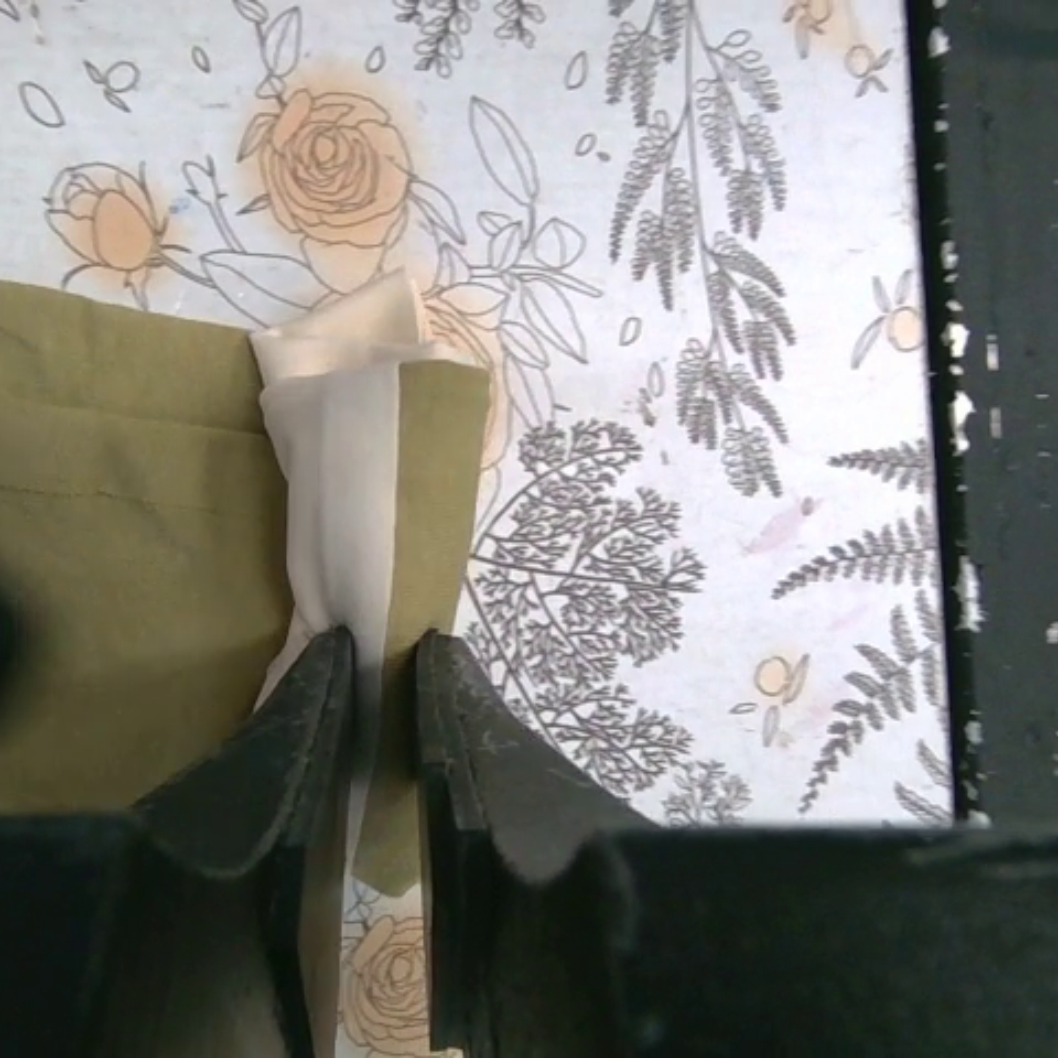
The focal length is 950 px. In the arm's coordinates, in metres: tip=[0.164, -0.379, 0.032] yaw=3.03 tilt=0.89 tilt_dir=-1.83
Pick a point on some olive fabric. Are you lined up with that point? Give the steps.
Olive fabric: at (45, 413)
Going straight down, the gripper lands at: (379, 646)
Gap right in the image ~ -0.055 m
Gap up in the image ~ 0.039 m
Image right, in the arm's axes = (cos(yaw), sin(yaw)) = (cos(3.03), sin(3.03)) = (-0.994, 0.111)
Image up, in the arm's axes = (-sin(yaw), cos(yaw)) = (-0.111, -0.994)
Move = gap right * image right + gap up * image up = -0.055 * (-0.994, 0.111) + 0.039 * (-0.111, -0.994) = (0.050, -0.045) m
Goal = tip + move = (0.164, -0.379) + (0.050, -0.045) = (0.214, -0.424) m
Length of the move = sqrt(0.050**2 + (-0.045)**2) = 0.067 m
Lined up (within 0.02 m)? 0.067 >= 0.02, so no
